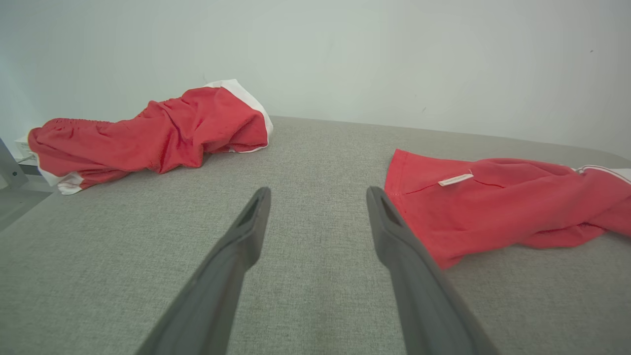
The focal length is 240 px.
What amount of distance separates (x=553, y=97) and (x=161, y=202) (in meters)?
0.915

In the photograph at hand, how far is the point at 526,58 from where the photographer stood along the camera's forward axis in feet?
1.869

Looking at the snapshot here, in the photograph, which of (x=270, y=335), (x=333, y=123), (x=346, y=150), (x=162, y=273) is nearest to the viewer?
(x=270, y=335)

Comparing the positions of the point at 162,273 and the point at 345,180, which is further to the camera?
the point at 345,180

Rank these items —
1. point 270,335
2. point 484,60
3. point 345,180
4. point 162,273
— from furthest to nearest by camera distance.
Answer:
point 484,60, point 345,180, point 162,273, point 270,335

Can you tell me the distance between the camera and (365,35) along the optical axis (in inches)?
22.29

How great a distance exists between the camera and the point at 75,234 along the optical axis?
22.3 centimetres

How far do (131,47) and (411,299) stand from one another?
842 mm

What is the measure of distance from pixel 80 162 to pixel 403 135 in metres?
0.468

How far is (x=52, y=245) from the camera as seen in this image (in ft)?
0.696

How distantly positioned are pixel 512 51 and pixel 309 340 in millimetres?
767

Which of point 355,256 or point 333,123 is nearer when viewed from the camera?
point 355,256

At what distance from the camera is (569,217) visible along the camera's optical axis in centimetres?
23.2

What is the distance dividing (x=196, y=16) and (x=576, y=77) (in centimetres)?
96.8

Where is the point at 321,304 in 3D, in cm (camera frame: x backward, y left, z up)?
(-18.7, -0.4, -9.0)

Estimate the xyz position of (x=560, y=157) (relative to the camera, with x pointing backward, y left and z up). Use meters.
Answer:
(-0.419, -0.445, 0.059)

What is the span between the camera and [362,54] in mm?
589

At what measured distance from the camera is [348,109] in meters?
0.663

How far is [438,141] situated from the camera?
427mm

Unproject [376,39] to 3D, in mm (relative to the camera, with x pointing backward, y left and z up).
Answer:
(-568, -145, 361)

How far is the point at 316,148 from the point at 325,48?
14.31 inches

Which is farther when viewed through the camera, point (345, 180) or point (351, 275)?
point (345, 180)

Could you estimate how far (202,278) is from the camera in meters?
0.067
